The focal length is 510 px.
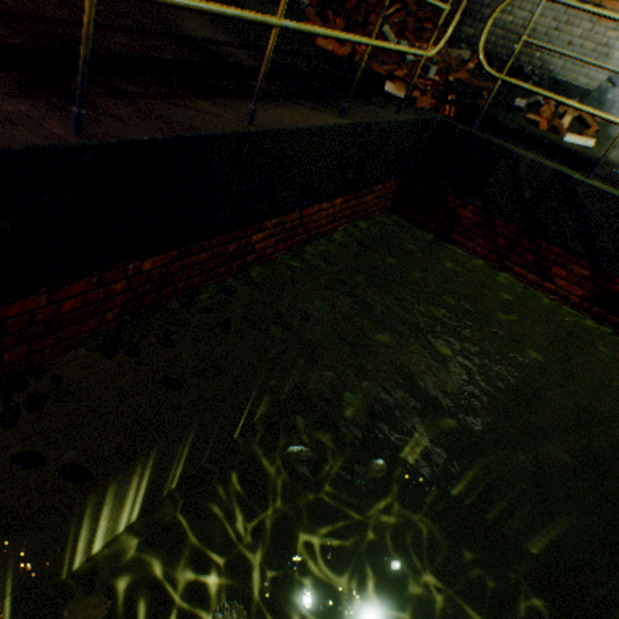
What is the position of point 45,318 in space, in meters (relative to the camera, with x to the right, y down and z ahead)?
(-1.34, 0.05, 2.40)

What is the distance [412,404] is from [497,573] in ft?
7.73

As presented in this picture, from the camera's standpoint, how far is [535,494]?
22.3ft

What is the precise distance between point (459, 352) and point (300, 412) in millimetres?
2563

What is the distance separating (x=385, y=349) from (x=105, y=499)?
4.20m

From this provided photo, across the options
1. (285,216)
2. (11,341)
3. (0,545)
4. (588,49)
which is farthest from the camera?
(588,49)

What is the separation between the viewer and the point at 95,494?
13.2 feet

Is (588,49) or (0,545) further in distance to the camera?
(588,49)

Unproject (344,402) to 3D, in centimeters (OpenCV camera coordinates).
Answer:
(47, 141, 779)

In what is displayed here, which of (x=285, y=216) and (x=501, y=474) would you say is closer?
(x=285, y=216)

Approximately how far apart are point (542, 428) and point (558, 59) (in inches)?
188

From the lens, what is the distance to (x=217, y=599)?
17.8 ft

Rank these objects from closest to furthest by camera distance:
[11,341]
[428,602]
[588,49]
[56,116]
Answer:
[56,116], [11,341], [428,602], [588,49]

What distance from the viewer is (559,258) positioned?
5.84 meters

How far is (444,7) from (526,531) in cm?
620

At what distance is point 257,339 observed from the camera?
5.26 metres

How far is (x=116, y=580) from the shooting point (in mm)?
4829

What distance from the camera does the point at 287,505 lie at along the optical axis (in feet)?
22.2

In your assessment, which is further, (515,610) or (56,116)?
(515,610)

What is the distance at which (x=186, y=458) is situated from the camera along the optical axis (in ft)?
17.9

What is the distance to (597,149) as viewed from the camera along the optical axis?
6.61 m

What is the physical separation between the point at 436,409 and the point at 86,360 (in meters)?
5.26

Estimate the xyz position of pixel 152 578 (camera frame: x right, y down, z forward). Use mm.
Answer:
(-1661, 2828, 5112)
